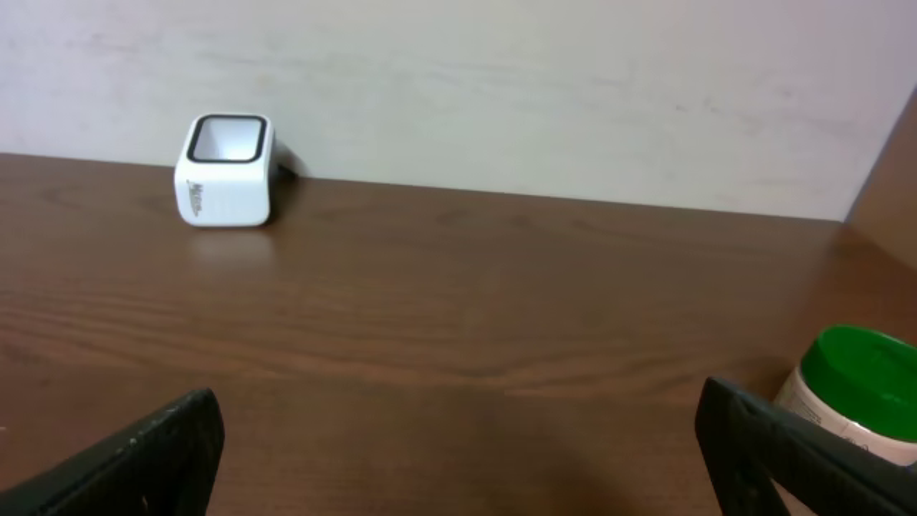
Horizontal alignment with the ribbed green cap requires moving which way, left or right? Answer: Right
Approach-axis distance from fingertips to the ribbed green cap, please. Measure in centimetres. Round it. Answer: 13 centimetres
